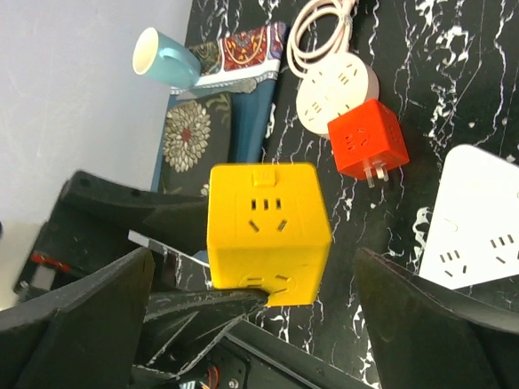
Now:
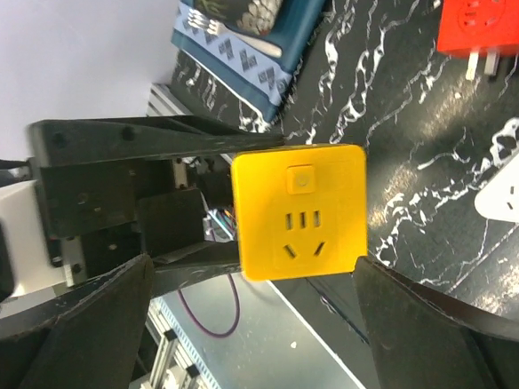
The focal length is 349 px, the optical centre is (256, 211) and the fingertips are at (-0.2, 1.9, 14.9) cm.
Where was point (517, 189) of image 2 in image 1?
[446, 256]
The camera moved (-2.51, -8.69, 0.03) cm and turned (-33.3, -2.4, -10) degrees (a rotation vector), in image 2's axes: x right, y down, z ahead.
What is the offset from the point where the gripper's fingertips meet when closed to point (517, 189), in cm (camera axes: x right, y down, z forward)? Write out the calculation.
Match in image 1: (446, 256)
Lens distortion: small
With the camera's turn undone = (446, 256) rotated by (33.3, 2.4, 10) degrees = (488, 81)
Parallax in y = 81 - 189 = -108 px
Pixels from centre = 81 - 211 = -130 px
Depth = (focal length · move down - pixels from centre · move ahead) / parallax = (349 · (-8.69) - (-130) · 0.03) / (-108) = (-3032.81 - (-3.9)) / (-108) = -3028.91 / (-108) = 28.0 cm
Right of the camera ≈ 21.2 cm
Down from the camera ≈ -1.8 cm
From the fingertips = (right, down, depth) - fingertips = (21.2, -1.8, 28.0) - (-0.2, 1.9, 14.9) = (21.4, -3.7, 13.1) cm
Between the fingers? no
